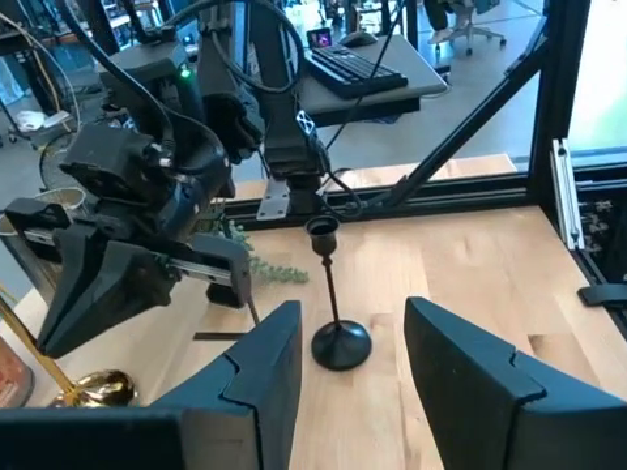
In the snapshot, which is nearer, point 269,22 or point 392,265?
point 269,22

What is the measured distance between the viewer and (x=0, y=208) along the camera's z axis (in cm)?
305.5

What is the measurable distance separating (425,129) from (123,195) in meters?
2.808

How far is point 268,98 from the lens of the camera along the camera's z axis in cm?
58.1

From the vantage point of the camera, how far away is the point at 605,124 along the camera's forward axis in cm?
263.4

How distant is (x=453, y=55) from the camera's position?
13.441ft

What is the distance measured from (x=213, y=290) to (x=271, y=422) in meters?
0.245

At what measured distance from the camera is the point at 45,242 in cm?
31.9

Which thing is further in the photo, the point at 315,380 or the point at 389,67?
the point at 389,67

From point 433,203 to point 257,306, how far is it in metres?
0.320

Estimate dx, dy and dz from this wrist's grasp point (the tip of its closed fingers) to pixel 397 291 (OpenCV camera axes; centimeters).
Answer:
(10.0, 5.4, 44.0)

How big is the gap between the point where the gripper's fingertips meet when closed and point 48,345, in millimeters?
216

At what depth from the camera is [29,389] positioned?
1.018ft

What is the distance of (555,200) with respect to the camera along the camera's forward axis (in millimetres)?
612

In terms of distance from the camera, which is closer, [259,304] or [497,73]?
[259,304]

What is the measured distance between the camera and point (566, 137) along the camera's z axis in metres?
0.589

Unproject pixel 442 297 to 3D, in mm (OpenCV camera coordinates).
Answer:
(161, 77, 528)

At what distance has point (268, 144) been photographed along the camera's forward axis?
61.8 cm

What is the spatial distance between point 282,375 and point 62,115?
5.209 m

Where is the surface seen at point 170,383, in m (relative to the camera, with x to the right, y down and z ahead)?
(-0.166, 0.172, 0.484)

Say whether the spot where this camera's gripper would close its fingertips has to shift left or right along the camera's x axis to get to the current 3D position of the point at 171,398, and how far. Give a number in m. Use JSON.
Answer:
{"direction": "left", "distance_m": 0.030}

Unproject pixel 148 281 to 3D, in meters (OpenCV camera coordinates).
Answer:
(-0.110, 0.031, 0.280)

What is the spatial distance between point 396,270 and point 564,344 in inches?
8.51

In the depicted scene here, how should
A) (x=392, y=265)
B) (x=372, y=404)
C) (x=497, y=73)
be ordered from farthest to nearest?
(x=497, y=73) > (x=392, y=265) > (x=372, y=404)

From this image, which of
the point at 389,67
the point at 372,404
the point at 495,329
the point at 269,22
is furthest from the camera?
the point at 389,67

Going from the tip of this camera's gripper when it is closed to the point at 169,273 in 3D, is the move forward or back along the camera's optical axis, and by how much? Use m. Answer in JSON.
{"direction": "forward", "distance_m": 0.179}

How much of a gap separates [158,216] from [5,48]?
476.6 cm
